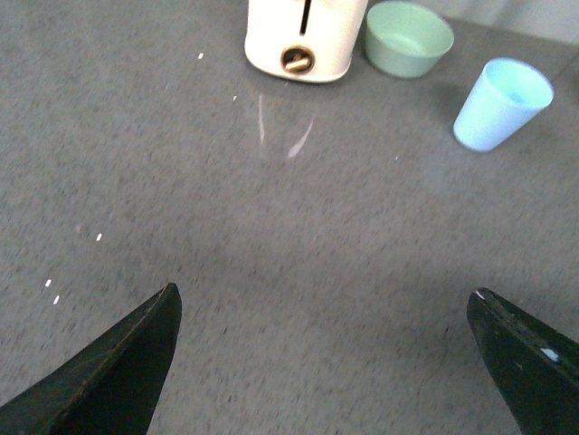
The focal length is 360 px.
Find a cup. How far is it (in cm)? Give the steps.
Location: (501, 103)
Endpoints: (478, 79), (518, 129)
Size in pixels = √((518 - 478)² + (129 - 79)²) = 64 px
True size ≈ 7.0 cm
Distance = focal length · true size / size in pixels = 360 · 7.0 / 64 = 39.4 cm
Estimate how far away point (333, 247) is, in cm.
34.0
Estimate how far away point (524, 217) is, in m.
0.397
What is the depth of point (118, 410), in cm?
7.1
